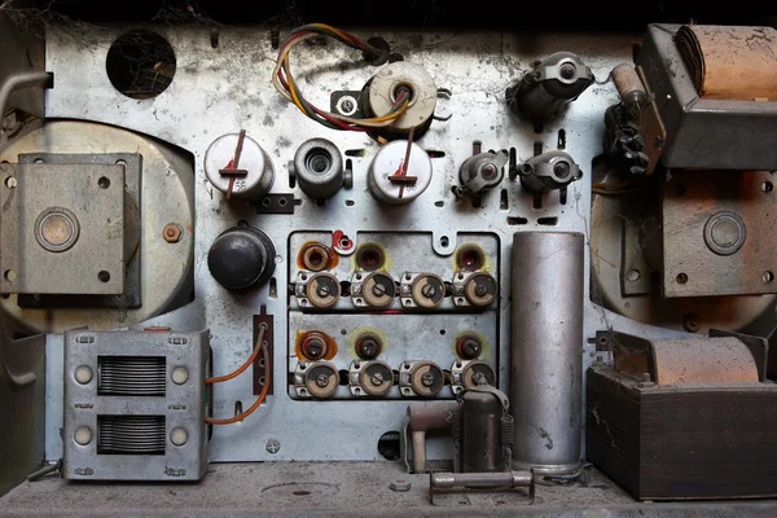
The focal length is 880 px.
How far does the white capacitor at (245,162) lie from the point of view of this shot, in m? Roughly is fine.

0.42 m, roughly.

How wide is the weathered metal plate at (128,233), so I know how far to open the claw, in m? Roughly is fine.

My estimate is 0.07 m.

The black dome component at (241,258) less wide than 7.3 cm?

Yes.

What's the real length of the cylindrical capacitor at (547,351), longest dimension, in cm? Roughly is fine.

It measures roughly 12 cm.

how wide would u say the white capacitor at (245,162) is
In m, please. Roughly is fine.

About 0.03 m, judging by the image.

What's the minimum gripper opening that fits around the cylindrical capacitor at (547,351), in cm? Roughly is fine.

Close to 3 cm.

